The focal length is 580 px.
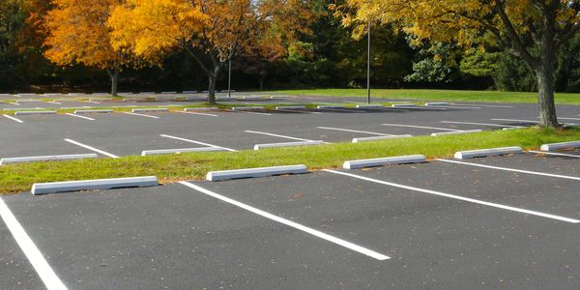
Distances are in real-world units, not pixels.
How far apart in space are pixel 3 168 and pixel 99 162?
4.75ft

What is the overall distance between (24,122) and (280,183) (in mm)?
12708

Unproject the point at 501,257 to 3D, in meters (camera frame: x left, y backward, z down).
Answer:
(-1.88, -5.14, 1.00)

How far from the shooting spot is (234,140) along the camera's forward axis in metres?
14.0

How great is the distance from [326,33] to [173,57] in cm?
1418

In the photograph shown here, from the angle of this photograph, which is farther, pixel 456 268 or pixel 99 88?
pixel 99 88

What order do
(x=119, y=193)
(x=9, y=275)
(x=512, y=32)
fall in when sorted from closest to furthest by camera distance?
(x=9, y=275)
(x=119, y=193)
(x=512, y=32)

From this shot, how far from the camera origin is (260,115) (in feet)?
71.6

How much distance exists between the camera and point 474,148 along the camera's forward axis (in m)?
12.2

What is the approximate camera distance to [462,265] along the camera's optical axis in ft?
16.1

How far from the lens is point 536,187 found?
839 cm

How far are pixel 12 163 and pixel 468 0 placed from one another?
10.9 m

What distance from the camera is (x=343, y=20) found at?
51.6 feet

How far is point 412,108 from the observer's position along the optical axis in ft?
85.6

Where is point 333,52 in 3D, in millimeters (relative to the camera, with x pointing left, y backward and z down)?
(-4057, -54500, -8706)

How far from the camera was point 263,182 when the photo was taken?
8594 mm

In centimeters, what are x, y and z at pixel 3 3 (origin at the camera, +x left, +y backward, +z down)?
(2143, -4322, -1059)

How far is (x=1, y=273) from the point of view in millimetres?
4629

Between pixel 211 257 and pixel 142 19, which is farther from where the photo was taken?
pixel 142 19

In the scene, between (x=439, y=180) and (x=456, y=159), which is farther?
(x=456, y=159)

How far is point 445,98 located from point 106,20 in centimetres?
2046

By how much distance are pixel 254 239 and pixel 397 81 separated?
169 ft

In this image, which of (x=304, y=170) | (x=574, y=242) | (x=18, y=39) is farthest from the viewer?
(x=18, y=39)
